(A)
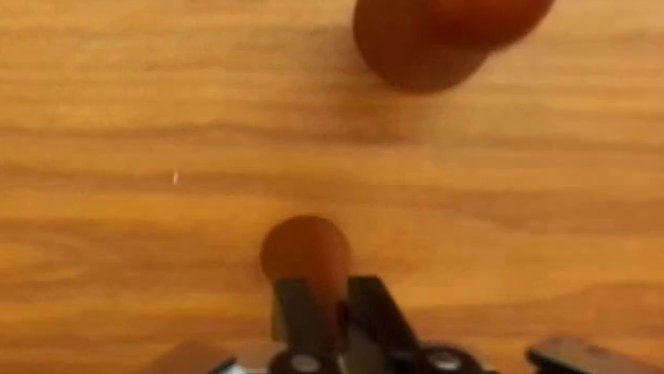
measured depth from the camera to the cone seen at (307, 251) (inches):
8.2
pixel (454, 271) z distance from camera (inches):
9.0
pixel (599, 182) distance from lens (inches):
9.0
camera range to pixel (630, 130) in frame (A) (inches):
9.0
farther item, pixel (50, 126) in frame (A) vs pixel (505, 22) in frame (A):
pixel (50, 126) in frame (A)
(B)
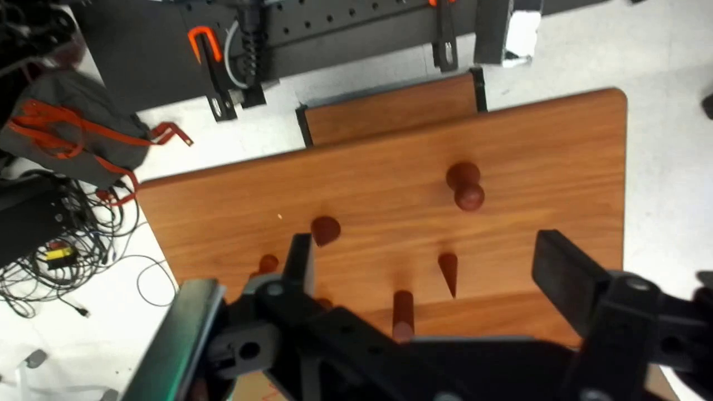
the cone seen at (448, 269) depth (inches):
19.9
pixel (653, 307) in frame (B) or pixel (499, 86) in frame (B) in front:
pixel (653, 307) in frame (B)
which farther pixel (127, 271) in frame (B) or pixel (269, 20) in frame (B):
pixel (127, 271) in frame (B)
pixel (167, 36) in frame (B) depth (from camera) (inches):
19.2
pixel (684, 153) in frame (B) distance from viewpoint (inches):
45.6
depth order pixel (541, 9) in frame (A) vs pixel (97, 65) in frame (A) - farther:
pixel (97, 65) in frame (A)
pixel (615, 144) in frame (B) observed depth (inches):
17.5
